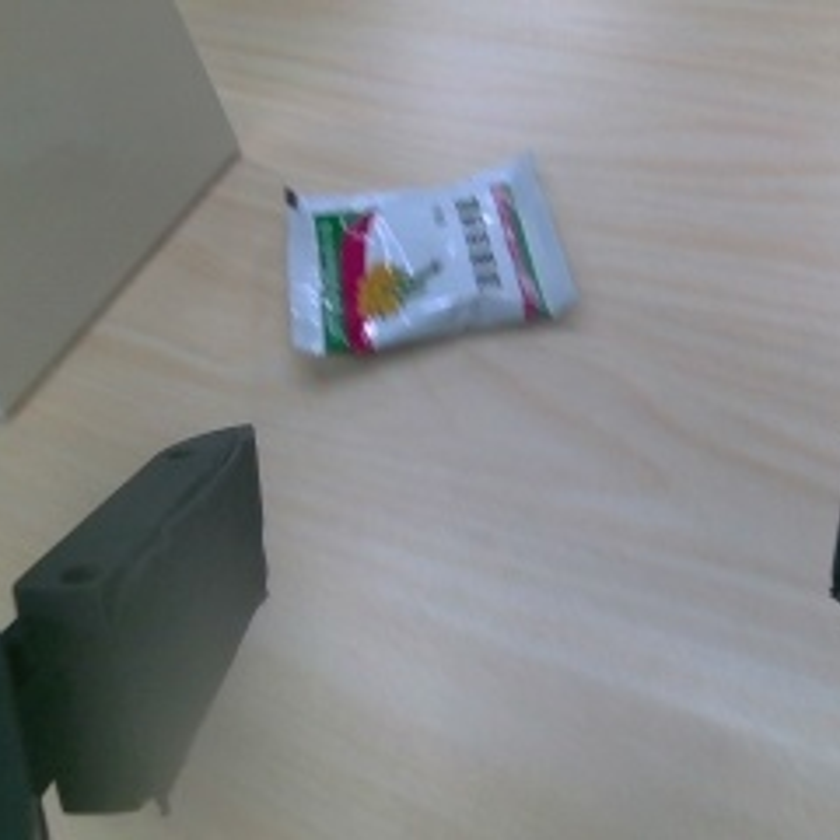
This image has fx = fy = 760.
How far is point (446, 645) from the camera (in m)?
0.170
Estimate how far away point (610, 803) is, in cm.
14.9
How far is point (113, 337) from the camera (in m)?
0.234
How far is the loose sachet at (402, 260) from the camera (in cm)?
22.8
